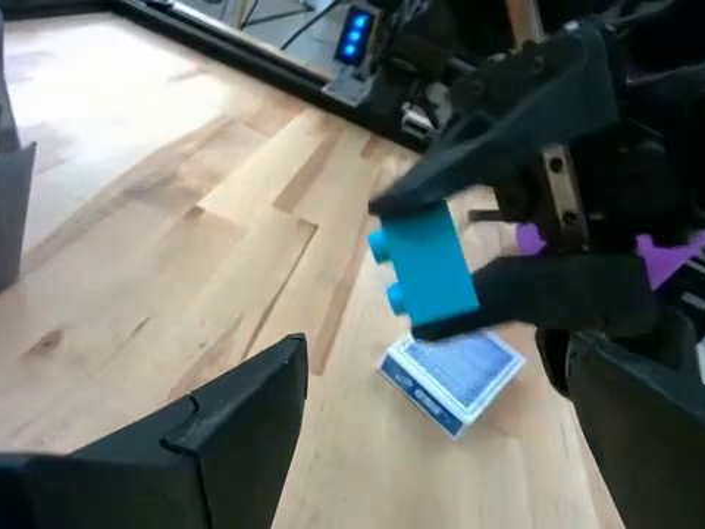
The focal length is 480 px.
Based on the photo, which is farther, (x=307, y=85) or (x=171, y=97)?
(x=307, y=85)

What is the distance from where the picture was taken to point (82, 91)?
17.33 inches

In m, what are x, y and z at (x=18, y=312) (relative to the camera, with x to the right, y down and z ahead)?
(-0.162, 0.023, 0.247)

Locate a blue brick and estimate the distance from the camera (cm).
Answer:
[423,263], 12.4 cm

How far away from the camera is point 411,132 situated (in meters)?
0.633

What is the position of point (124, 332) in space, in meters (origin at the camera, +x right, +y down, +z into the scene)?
(-0.118, 0.036, 0.258)

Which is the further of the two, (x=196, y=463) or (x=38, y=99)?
(x=38, y=99)

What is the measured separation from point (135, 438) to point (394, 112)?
2.028 feet

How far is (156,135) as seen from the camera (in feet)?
1.403

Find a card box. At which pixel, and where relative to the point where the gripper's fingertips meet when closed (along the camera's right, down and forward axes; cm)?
[454, 373], offset (4.3, 4.8, 18.4)

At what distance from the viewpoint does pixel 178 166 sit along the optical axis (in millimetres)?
402

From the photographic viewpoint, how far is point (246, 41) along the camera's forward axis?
687 mm

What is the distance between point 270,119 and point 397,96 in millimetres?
182

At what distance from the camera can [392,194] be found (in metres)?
0.127

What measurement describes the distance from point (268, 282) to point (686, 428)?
0.283 metres

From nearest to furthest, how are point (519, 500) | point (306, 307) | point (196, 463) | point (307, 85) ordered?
1. point (196, 463)
2. point (519, 500)
3. point (306, 307)
4. point (307, 85)

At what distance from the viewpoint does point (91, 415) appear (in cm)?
21.8

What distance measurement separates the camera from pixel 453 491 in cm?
24.8

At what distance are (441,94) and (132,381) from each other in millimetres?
524
